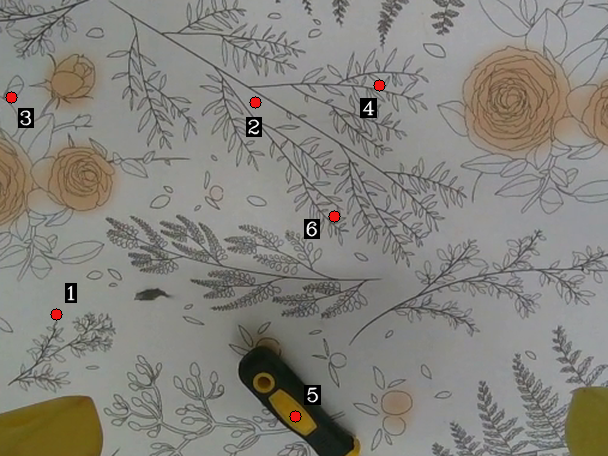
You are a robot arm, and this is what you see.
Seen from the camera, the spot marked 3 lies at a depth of 19.6 centimetres.
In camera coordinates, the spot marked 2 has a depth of 18.7 centimetres.
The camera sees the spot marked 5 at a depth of 18.0 centimetres.
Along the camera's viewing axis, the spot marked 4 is 18.2 centimetres out.
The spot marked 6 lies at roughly 18.7 centimetres from the camera.
